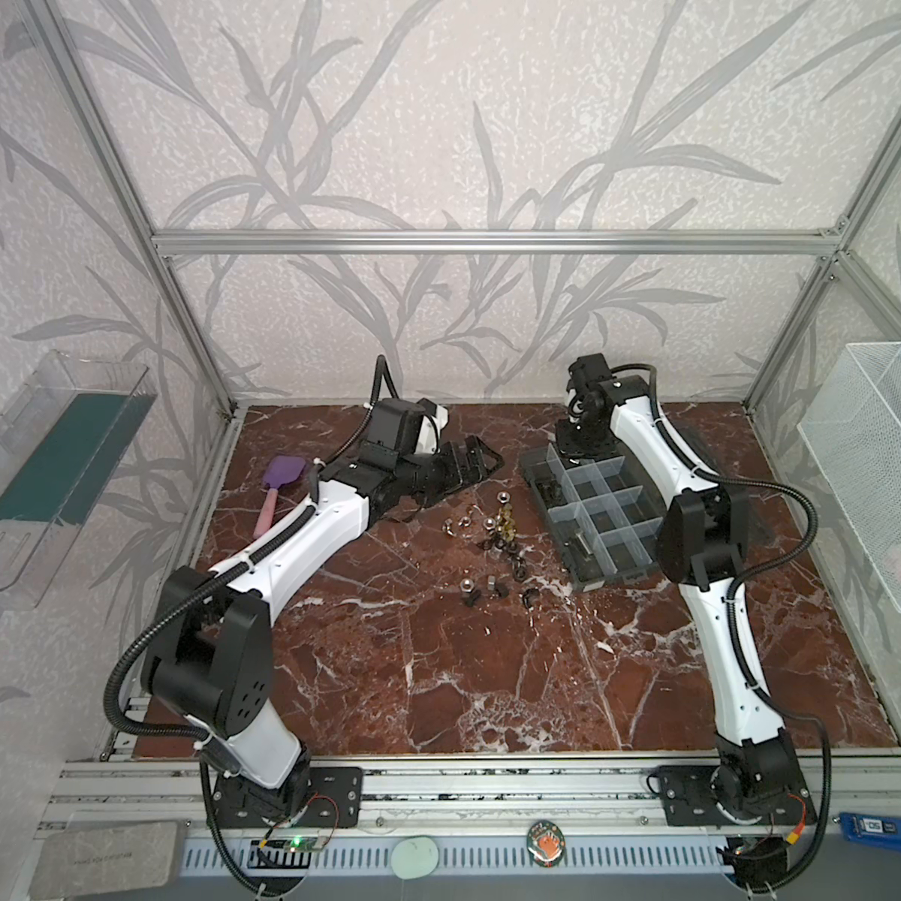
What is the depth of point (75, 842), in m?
0.689
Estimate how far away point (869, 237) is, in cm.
93.7
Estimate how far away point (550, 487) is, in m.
1.068
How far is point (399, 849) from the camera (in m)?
0.700
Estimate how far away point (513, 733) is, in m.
0.810
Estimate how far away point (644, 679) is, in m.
0.858
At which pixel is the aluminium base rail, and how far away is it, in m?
(366, 817), 0.743 m
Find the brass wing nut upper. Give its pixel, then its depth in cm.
(508, 528), 102.4 cm
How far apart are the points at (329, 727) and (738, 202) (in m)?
1.074
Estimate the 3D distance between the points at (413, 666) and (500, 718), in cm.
15.4
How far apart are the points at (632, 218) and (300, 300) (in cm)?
63.6
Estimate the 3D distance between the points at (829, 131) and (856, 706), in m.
0.881
